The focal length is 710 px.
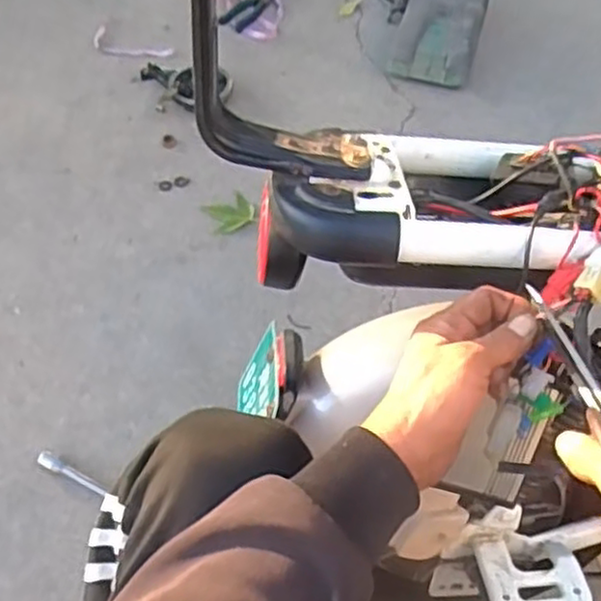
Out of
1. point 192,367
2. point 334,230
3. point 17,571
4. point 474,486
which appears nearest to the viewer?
point 334,230

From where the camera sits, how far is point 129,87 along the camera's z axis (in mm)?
1473

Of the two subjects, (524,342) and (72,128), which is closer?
(524,342)

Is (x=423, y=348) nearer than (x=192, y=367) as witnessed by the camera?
Yes

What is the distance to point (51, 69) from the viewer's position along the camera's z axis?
60.36 inches

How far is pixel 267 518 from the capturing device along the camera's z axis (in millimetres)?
367

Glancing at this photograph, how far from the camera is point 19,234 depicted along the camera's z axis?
123.3 cm

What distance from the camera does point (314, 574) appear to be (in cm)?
35.4

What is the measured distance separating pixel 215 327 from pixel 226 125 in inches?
25.36

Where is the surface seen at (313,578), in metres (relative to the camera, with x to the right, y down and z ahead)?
(0.006, 0.140, 0.353)

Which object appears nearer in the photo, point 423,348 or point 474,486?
point 423,348

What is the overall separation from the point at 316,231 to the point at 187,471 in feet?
0.584

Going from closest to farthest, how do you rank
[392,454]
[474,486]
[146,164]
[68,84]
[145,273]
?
[392,454] < [474,486] < [145,273] < [146,164] < [68,84]

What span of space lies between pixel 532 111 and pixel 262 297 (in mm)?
695

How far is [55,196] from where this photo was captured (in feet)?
4.231

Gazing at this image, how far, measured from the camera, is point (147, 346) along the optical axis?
1092mm

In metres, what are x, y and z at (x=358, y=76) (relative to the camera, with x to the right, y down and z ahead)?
(0.117, -0.452, 1.462)

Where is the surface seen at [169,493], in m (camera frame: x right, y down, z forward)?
(-0.077, 0.114, 0.417)

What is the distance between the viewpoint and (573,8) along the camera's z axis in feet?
5.200

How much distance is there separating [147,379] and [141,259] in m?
0.245

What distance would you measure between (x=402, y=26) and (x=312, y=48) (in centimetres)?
19.3

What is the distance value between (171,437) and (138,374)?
0.640 meters

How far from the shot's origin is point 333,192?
490 millimetres
